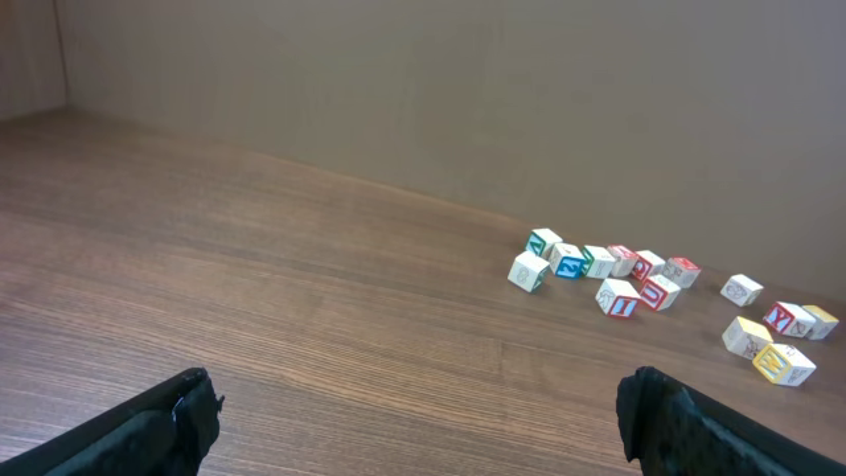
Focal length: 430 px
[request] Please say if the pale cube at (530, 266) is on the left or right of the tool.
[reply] right
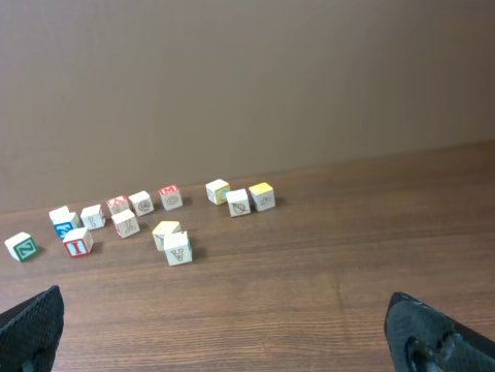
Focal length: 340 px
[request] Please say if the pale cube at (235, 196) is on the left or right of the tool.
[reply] right
